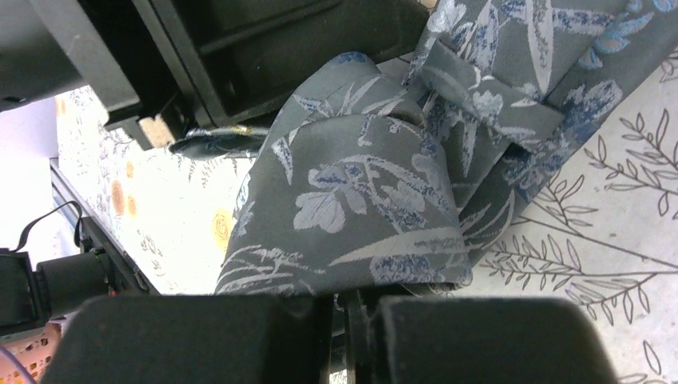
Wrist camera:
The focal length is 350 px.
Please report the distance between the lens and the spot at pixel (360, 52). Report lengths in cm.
The camera is 12.0 cm from the spot at pixel (360, 52).

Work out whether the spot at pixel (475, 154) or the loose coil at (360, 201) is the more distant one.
I'd go with the spot at pixel (475, 154).

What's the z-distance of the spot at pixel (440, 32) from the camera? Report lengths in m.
It's 0.117 m away.

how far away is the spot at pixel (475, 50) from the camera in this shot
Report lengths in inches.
Roughly 4.3 in.

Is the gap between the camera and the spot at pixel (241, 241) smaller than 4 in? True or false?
true

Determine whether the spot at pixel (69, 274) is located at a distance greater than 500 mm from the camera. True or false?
false

